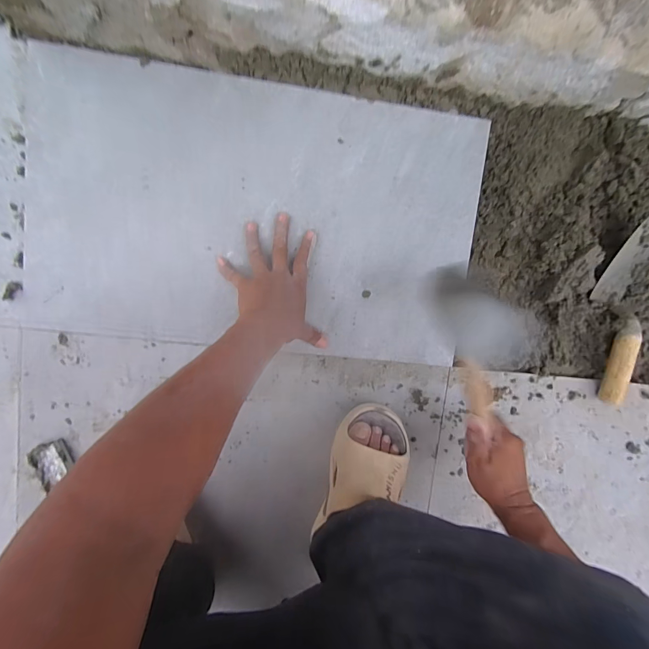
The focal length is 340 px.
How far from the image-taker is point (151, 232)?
1.478 feet

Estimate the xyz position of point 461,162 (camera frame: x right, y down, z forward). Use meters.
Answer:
(0.190, -0.224, 0.472)

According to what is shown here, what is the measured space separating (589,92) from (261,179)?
0.426 meters

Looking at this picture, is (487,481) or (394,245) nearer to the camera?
(487,481)

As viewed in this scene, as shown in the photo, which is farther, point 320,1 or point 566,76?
point 566,76

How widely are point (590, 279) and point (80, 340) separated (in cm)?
70.8

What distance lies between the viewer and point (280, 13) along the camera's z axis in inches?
13.99

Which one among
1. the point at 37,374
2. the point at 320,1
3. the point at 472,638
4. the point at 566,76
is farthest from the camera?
the point at 37,374

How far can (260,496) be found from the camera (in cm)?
51.6

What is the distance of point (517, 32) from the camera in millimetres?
351

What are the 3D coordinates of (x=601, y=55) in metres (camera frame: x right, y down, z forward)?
(0.298, -0.290, 0.365)

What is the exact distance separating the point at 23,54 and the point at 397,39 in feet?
1.472

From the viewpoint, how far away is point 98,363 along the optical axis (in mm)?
471

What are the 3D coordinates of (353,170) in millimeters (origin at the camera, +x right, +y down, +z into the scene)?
(40, -210, 464)

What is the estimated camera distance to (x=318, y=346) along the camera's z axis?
49.1cm

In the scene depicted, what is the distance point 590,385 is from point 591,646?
19.19 inches

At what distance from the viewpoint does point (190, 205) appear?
1.483 feet

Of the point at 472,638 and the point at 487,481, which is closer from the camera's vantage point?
the point at 472,638

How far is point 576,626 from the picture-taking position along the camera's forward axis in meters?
0.177

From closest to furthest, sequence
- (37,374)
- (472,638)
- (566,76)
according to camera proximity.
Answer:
(472,638) < (566,76) < (37,374)

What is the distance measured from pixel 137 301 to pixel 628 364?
70.0cm

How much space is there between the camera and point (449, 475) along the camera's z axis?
0.549m

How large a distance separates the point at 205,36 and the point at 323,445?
555mm
